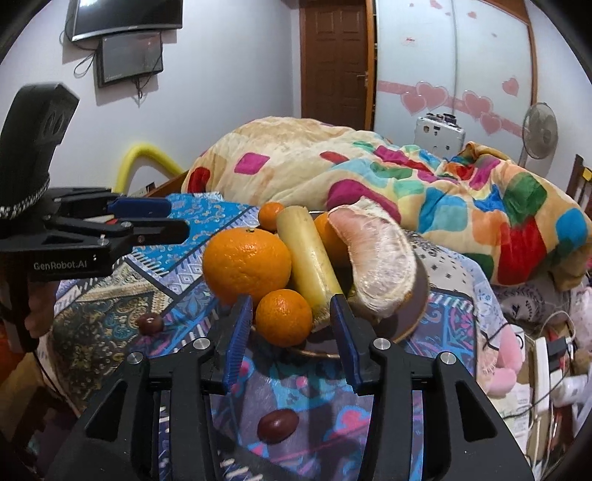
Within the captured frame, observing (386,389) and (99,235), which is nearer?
(386,389)

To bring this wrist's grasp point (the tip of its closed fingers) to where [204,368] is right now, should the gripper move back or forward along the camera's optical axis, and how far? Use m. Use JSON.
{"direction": "back", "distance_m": 0.063}

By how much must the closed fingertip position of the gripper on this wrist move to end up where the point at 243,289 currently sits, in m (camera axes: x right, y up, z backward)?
(-0.030, 0.009, -0.013)

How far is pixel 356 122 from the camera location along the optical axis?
2.228m

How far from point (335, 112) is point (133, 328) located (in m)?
2.742

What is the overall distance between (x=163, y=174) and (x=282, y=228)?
1.391 metres

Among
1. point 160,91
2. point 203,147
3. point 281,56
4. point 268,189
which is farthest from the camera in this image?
point 281,56

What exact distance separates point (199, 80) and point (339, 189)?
147.7 centimetres

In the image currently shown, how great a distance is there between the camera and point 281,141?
0.675 meters

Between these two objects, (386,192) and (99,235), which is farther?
(386,192)

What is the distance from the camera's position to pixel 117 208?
145 millimetres

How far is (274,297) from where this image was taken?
137 millimetres

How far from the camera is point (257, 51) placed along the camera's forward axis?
1.541 metres

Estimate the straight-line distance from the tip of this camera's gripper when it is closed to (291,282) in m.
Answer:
0.039

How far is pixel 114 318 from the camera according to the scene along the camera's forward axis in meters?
0.172

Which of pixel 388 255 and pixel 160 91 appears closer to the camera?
pixel 388 255

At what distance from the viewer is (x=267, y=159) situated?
1.930 ft

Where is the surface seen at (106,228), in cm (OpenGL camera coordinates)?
(-10.3, 1.0, -9.8)

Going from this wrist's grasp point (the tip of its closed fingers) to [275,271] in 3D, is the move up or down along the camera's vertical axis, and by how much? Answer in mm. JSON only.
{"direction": "up", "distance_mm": 20}

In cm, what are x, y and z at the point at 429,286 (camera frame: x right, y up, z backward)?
(12.6, -3.7, -17.7)

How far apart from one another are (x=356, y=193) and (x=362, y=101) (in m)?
2.308

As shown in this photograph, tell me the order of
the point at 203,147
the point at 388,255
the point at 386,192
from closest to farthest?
the point at 388,255
the point at 386,192
the point at 203,147

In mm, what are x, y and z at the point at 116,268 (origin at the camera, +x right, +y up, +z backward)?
(-222, -30, -233)

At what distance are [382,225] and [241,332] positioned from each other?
136 mm

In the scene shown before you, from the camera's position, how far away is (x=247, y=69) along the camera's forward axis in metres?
1.554

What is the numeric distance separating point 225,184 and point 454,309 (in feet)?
1.973

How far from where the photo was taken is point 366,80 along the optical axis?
1887 mm
